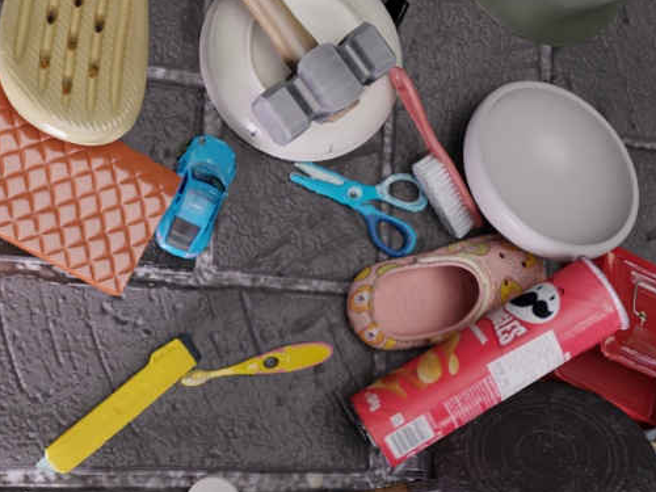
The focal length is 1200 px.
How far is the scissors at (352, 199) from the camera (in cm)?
105.7
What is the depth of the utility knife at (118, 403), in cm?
95.0
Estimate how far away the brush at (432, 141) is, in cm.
105.8
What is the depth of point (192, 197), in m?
0.97
